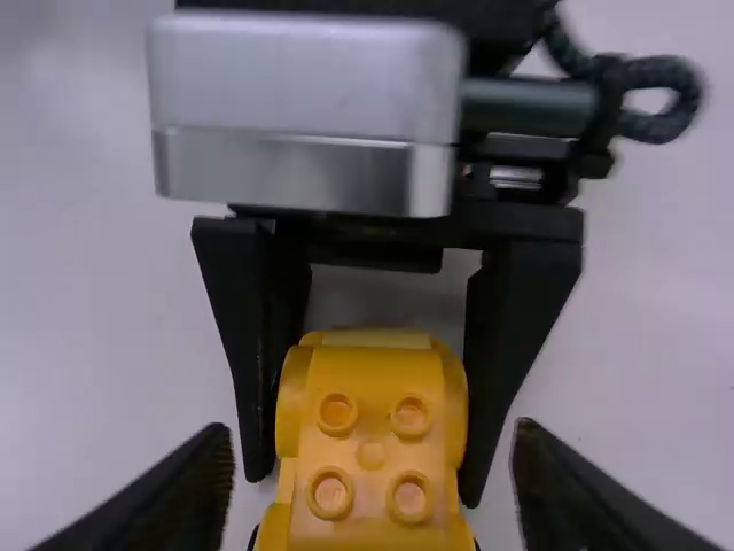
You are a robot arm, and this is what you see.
1. The spot at (616, 401) is how far from the yellow car at (372, 455)? A rough figure will do.
approx. 11 centimetres
2. From the camera's point of view, is the spot at (616, 401) or the spot at (236, 185) farther away?
the spot at (616, 401)
3. Find the depth of the spot at (132, 499). A rough figure will do.
approx. 6 centimetres
4. The spot at (180, 372) or the spot at (419, 139), farther from camera?
the spot at (180, 372)
5. Could you estimate how far the yellow car at (372, 455) is from the camera? A rough figure will do.
approx. 9 centimetres
6. From where this photo was taken, how far away is the spot at (32, 254)? A rough figure will do.
approx. 19 centimetres
